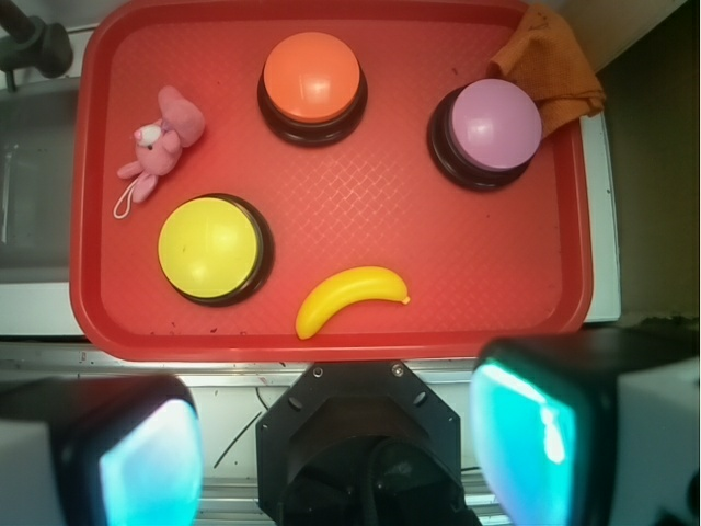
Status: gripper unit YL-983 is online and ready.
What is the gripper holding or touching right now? Nothing at all
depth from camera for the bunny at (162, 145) 10.6 inches
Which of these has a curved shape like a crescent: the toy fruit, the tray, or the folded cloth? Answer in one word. Fruit
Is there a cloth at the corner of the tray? Yes, a cloth is draped over one corner of the tray.
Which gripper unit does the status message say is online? The status message says unit YL-983 is online.
